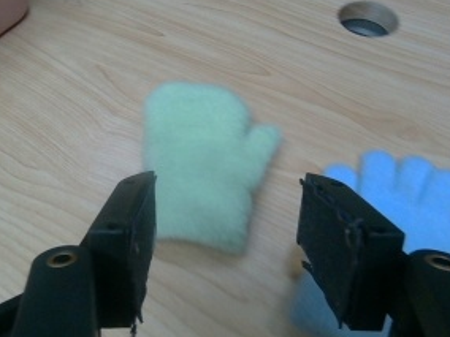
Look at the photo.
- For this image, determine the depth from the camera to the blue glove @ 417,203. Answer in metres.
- 0.19 m
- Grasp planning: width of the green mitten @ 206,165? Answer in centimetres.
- 7 cm
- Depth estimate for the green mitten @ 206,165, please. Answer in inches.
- 8 in
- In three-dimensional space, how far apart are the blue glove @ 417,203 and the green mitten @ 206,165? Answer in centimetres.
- 12 cm
